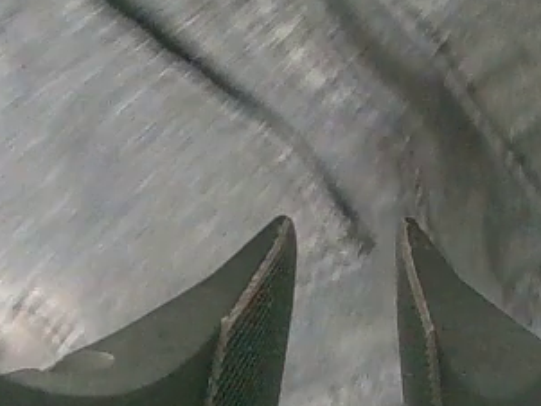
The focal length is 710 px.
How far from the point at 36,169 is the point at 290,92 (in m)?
0.084

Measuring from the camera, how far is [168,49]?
181mm

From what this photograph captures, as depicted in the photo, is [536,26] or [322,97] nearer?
[536,26]

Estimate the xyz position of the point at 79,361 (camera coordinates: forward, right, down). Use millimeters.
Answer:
(81, -20, 17)

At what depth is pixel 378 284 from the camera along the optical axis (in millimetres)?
217

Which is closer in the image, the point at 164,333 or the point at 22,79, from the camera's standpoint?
the point at 164,333

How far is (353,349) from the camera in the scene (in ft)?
0.782

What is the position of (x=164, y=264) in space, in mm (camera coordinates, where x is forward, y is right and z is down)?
(232, -33, 19)

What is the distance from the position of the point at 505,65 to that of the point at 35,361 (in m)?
0.207

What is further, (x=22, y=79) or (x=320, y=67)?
(x=22, y=79)

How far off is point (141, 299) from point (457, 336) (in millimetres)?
173

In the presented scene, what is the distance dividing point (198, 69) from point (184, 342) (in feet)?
0.357

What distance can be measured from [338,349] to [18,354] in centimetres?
12.2

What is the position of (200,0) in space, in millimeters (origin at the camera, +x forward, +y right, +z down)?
(170, -17, -49)

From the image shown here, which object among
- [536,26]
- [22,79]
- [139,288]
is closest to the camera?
[536,26]

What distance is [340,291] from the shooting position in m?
0.223

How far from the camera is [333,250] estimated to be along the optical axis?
212mm

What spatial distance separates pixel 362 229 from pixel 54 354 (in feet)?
0.441

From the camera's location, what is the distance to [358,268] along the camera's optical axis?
0.214m

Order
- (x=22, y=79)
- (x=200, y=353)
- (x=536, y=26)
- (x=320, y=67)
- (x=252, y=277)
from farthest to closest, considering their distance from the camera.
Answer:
(x=22, y=79) > (x=320, y=67) > (x=536, y=26) > (x=252, y=277) > (x=200, y=353)

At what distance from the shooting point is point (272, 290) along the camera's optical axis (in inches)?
4.95

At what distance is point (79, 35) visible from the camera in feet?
0.607

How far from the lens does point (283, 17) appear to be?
0.168 meters
